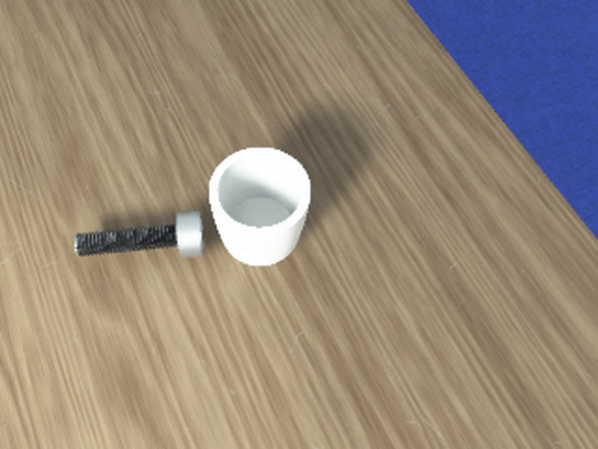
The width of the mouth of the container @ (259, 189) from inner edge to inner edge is 39 mm.
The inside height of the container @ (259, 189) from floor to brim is 36 mm.
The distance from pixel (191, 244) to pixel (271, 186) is 51 mm.
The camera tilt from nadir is 27 deg.
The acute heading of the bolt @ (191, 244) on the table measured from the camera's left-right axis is 8 deg.
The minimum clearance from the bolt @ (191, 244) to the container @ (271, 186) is 7 mm.
